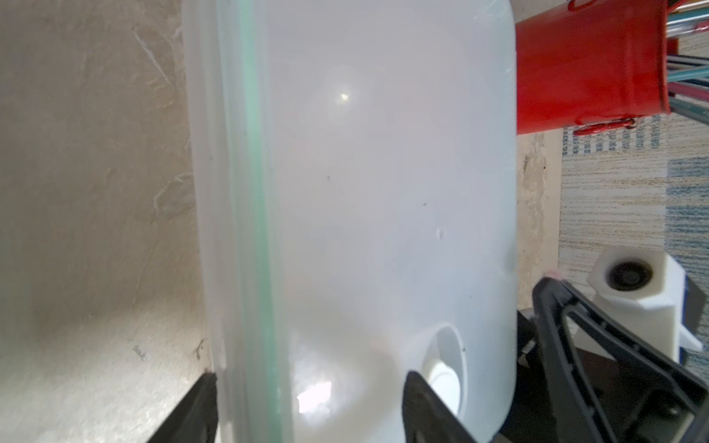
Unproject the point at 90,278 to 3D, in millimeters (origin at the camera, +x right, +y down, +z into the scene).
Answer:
(-96, 20, 98)

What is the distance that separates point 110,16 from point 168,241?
82mm

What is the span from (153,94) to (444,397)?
173mm

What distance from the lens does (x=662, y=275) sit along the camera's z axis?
0.186m

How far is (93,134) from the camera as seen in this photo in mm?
96

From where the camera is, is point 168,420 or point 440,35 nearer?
point 168,420

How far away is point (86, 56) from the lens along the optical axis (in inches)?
3.69

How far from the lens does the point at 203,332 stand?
0.127 m

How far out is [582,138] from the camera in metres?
0.526

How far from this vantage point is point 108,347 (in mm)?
103

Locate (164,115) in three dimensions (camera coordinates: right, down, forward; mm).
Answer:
(-78, -41, 112)

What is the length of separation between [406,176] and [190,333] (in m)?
0.109

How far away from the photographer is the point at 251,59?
7.4cm

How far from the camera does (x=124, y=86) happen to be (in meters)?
0.102

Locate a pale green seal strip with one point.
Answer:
[255,185]

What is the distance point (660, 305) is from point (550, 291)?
0.300ft

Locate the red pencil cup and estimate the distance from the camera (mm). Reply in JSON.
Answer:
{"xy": [586, 60], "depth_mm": 234}

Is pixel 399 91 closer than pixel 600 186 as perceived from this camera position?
Yes

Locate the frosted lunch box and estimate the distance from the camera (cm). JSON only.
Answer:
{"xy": [361, 185], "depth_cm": 10.6}

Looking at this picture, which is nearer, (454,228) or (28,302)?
(28,302)
